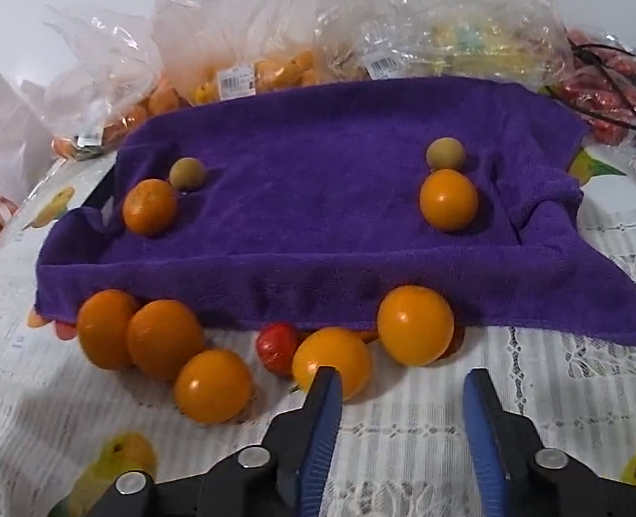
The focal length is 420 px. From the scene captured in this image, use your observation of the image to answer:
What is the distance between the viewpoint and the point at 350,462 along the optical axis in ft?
0.505

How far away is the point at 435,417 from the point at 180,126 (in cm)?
33.9

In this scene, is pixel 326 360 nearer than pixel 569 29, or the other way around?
pixel 326 360

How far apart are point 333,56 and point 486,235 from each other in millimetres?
231

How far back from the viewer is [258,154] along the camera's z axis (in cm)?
33.5

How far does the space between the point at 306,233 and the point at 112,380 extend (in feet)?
0.482

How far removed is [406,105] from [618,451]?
28.5 centimetres

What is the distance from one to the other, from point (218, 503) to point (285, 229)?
20.2 centimetres

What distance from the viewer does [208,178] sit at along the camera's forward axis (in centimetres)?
32.6

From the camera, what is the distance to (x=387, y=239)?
229 millimetres

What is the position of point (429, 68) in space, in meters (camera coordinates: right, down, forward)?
(0.086, -0.159, 0.308)

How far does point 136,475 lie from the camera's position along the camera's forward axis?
73 mm

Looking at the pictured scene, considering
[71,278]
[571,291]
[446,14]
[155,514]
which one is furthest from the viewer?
[446,14]

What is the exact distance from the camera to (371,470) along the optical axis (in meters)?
0.150

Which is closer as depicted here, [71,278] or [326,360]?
[326,360]

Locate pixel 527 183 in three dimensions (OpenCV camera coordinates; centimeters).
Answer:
(10.8, -4.1, 19.4)

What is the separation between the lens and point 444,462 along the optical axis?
144 mm

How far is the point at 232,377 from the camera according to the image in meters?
0.171

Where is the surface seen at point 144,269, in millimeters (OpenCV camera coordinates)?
(-96, 5, 214)

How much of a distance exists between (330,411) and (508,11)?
29.5 cm

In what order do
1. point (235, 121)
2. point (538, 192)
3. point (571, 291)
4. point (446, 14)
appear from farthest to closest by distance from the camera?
1. point (235, 121)
2. point (446, 14)
3. point (538, 192)
4. point (571, 291)

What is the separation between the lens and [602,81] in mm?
263

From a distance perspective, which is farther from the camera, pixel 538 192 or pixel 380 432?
pixel 538 192
